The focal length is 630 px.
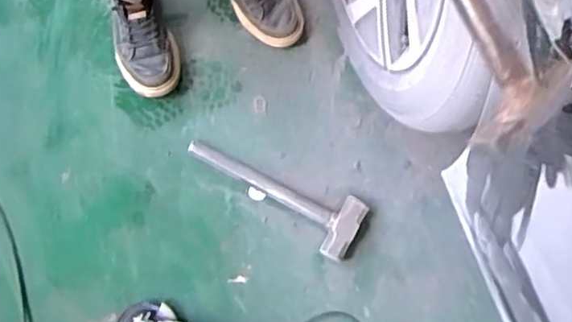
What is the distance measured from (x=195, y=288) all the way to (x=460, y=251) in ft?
1.493

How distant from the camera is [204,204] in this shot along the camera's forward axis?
3.564ft

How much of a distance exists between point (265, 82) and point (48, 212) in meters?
0.446

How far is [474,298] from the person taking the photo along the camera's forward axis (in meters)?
1.132

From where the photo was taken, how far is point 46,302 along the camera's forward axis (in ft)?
3.353

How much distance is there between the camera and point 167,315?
102.9 centimetres

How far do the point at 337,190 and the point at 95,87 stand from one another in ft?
1.529

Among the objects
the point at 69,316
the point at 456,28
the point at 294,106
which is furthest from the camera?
the point at 294,106

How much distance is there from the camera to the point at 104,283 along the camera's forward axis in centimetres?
104.2

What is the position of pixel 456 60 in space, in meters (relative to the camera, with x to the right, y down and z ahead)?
(0.181, -0.110, 0.691)

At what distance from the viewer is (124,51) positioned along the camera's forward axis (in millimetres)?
1056

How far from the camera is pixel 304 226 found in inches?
43.29

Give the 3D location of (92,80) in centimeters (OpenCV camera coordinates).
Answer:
(-34.9, -14.5, 109.1)

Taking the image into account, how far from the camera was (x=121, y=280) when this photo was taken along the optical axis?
41.24 inches

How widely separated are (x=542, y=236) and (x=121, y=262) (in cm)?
67.7

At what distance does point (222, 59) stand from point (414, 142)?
374mm

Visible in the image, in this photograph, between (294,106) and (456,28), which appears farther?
(294,106)

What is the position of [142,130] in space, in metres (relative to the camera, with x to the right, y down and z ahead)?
(-0.255, -0.054, 1.087)

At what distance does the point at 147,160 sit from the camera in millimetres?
1078

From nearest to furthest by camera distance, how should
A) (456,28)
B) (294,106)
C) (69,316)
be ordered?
(456,28)
(69,316)
(294,106)

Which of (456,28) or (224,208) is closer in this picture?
(456,28)

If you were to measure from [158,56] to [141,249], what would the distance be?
33.0cm
